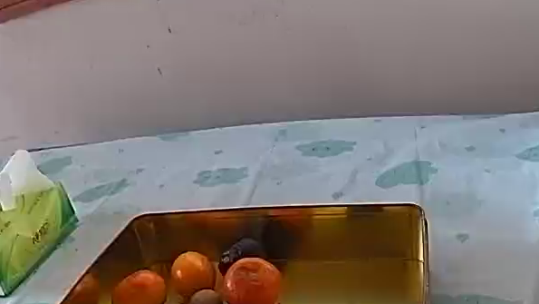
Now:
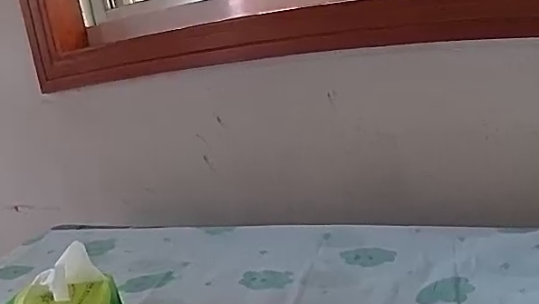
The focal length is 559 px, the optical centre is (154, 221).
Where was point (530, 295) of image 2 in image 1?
[496, 175]
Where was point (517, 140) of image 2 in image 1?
[476, 28]
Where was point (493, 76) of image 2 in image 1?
out of view
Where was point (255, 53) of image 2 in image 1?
out of view
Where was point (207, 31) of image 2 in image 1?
out of view
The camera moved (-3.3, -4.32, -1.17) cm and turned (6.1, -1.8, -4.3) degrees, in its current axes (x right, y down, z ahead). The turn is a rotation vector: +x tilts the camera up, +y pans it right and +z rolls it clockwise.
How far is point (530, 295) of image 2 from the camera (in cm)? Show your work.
Same point in image 1: (496, 175)
Lens distortion: too large to triangulate
Depth by eye ≈ 45.5 cm
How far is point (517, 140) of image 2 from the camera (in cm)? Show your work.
Same point in image 1: (476, 28)
Lens distortion: too large to triangulate
Depth by eye ≈ 63.0 cm
